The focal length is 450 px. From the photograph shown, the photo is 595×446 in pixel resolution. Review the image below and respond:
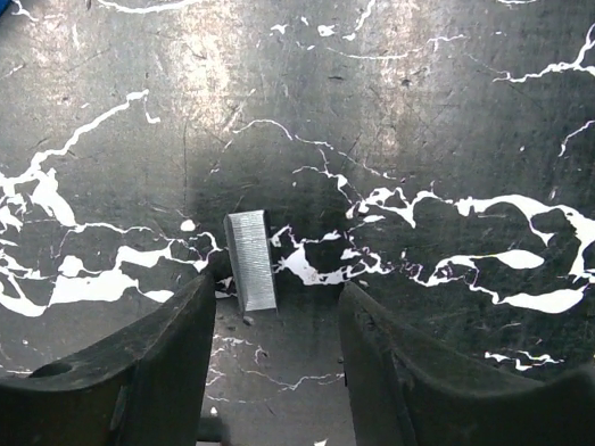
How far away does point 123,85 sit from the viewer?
5.25 inches

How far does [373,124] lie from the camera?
0.453ft

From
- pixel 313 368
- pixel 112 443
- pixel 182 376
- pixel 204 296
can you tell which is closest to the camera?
pixel 112 443

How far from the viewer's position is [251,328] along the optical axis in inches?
6.11

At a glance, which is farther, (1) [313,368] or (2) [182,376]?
(1) [313,368]

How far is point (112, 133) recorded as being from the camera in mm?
137

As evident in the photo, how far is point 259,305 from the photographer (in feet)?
0.50

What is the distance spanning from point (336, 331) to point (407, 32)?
0.10 m

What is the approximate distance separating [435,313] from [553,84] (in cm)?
8.0

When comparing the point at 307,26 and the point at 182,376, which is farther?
the point at 307,26

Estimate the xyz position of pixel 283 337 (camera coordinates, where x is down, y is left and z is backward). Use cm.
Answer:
(4.0, 0.5, -15.6)

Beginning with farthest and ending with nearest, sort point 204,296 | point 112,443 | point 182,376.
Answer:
point 204,296
point 182,376
point 112,443

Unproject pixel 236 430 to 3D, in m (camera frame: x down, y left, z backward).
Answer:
(0.079, 0.023, -0.166)

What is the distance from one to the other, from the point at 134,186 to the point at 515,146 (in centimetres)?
12.0

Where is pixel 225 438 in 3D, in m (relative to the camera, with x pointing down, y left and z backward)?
(0.083, 0.027, -0.167)

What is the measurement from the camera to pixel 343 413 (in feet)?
0.54

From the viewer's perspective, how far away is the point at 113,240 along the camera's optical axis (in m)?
0.15

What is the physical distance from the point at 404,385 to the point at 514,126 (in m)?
0.10

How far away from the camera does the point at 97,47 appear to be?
130 mm

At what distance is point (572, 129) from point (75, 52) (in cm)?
15.2

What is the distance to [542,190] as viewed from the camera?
0.474 feet

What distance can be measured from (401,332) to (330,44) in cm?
8.4

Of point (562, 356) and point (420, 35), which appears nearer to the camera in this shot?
point (420, 35)
